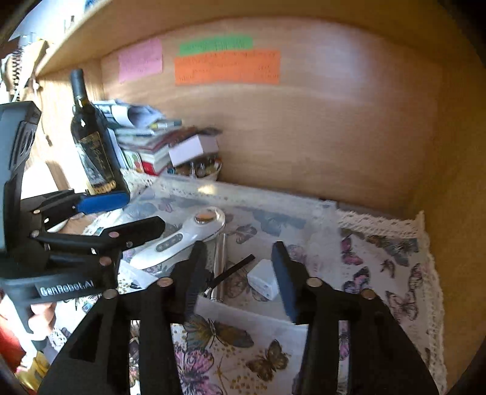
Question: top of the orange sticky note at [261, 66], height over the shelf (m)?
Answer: Its top is 0.248 m up.

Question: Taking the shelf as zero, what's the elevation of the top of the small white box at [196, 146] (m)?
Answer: It reaches 0.101 m.

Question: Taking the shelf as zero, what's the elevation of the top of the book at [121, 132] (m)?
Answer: It reaches 0.136 m.

